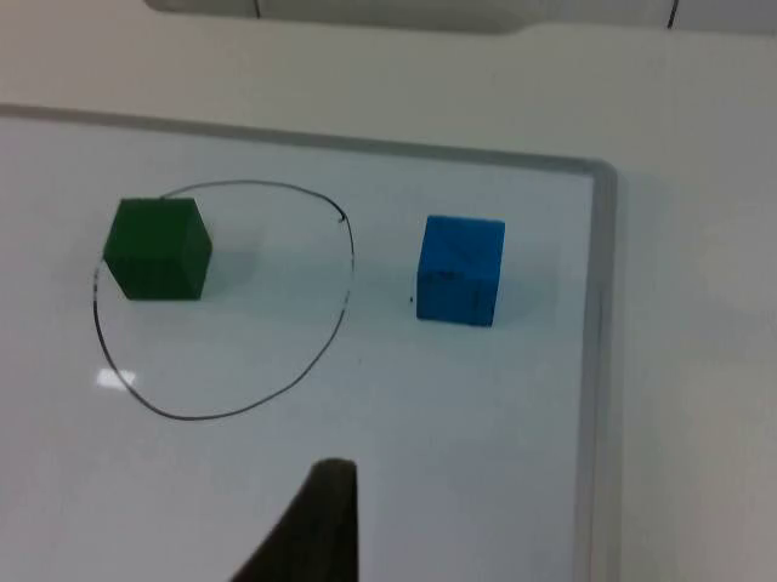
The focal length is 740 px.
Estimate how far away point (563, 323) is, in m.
0.466
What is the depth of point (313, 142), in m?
0.584
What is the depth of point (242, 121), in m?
0.613
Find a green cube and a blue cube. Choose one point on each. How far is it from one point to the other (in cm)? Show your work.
Green cube: pixel (158, 247), depth ≈ 45.5 cm
Blue cube: pixel (460, 270), depth ≈ 42.9 cm
Gap in the image plane ≈ 18.3 cm
Depth gap = 45.5 - 42.9 = 2.6 cm
Straight-line distance = √(gap in the image plane² + depth gap²) = √(18.3² + 2.6²) = 18.5 cm
